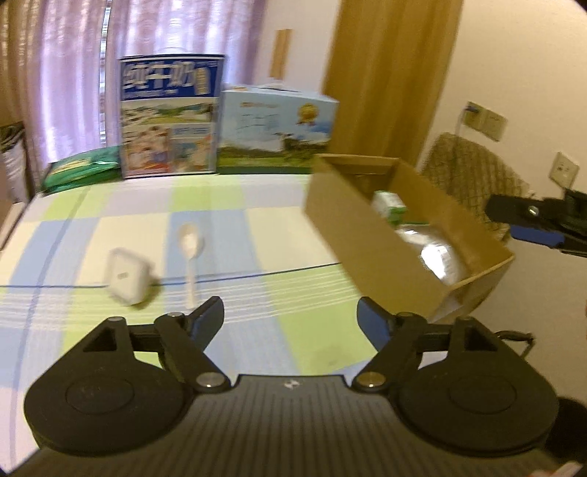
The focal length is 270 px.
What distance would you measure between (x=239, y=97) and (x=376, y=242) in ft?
1.355

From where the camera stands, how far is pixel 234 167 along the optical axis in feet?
2.058

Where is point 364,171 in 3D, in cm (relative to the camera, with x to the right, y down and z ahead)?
(15.0, -12.9, 54.1)

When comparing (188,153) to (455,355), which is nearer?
(455,355)

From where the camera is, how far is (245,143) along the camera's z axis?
1.959 feet

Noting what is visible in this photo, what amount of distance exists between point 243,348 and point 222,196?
34.0cm

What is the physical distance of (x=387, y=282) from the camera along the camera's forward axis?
1.124 feet

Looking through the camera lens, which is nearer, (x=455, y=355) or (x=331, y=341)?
(x=455, y=355)

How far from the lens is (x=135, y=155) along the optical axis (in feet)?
1.699

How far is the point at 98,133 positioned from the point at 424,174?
5.304 ft

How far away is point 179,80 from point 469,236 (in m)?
0.630

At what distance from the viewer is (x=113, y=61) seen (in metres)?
0.963

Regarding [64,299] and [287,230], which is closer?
[64,299]

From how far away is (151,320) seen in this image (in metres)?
0.305

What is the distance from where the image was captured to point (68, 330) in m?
0.250

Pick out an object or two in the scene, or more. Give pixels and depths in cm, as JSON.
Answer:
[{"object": "green packet", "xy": [84, 169], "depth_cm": 47.2}, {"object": "white plastic spoon", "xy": [191, 253], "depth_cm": 40.6}, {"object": "brown cardboard box", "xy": [371, 253], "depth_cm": 37.0}, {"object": "green-and-white carton", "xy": [389, 206], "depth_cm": 40.2}, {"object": "silver foil bag", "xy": [437, 253], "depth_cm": 43.2}]

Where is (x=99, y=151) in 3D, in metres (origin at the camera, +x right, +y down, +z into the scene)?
(-0.461, -0.200, 0.516)

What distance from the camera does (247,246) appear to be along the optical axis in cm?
45.1
